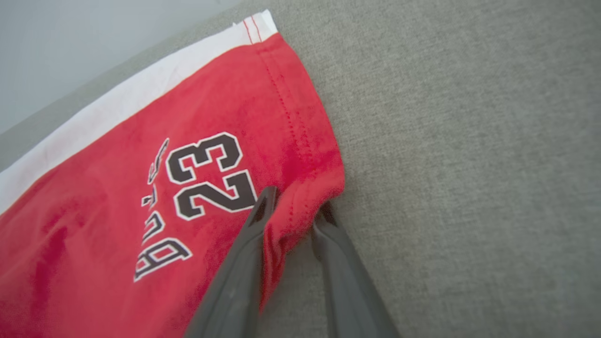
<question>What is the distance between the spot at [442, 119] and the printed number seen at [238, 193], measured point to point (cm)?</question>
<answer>8.1 cm</answer>
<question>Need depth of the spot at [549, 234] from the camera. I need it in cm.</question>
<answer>6.4 cm</answer>
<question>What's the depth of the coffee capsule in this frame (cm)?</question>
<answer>coffee capsule not found</answer>
